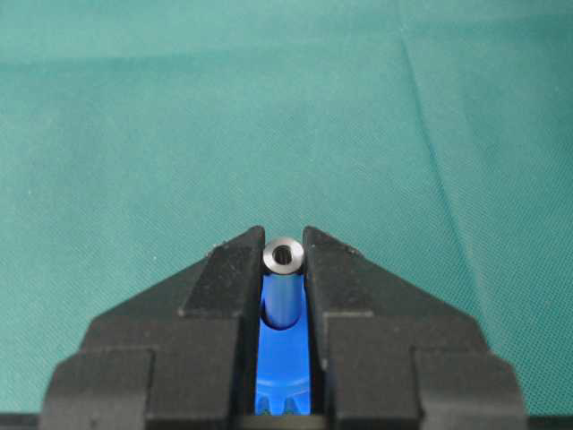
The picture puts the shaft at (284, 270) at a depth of 14.1 centimetres.
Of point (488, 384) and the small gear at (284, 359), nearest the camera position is point (488, 384).
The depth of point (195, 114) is 28.2 centimetres.
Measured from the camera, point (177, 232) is 25.4 centimetres away.
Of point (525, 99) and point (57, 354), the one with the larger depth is point (525, 99).
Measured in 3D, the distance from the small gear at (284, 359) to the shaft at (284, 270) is 4.8 centimetres.
